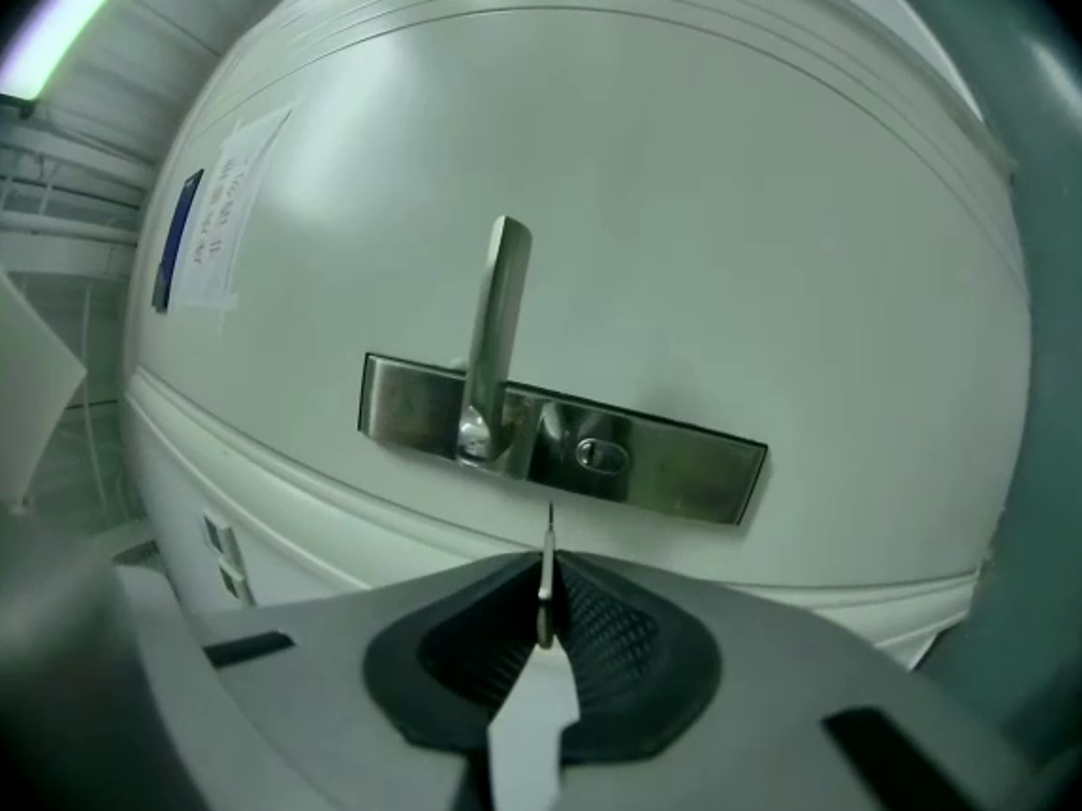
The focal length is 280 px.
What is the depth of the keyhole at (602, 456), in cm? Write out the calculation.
Physical size ≈ 3.7 cm
Endpoints: (574, 450), (626, 462)
Size in the image = √((626 − 574)² + (462 − 450)²) = 53 px
Distance = focal length × physical size ÷ size in the image = 280 × 3.7 ÷ 53 = 19.5 cm
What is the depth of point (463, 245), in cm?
19.3
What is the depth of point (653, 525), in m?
0.205
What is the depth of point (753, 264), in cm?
17.1
